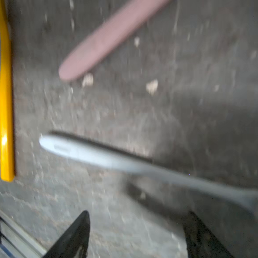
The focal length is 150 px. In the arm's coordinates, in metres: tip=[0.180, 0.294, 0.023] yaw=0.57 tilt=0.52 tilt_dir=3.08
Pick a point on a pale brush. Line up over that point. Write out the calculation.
Pale brush: pixel (96, 158)
Spot straight below the gripper: (148, 205)
Gap right in the picture ≈ -0.044 m
Gap up in the picture ≈ 0.027 m
Picture right, in the arm's axes = (cos(yaw), sin(yaw)) = (cos(0.57), sin(0.57)) = (0.842, 0.540)
Picture up, in the arm's axes = (-sin(yaw), cos(yaw)) = (-0.540, 0.842)
Move = gap right * picture right + gap up * picture up = -0.044 * (0.842, 0.540) + 0.027 * (-0.540, 0.842) = (-0.052, -0.001) m
Target = tip + move = (0.180, 0.294) + (-0.052, -0.001) = (0.128, 0.293) m
Length of the move = sqrt((-0.052)^2 + (-0.001)^2) = 0.052 m
Lined up to begin with (within 0.02 m)? 0.052 >= 0.02, so no
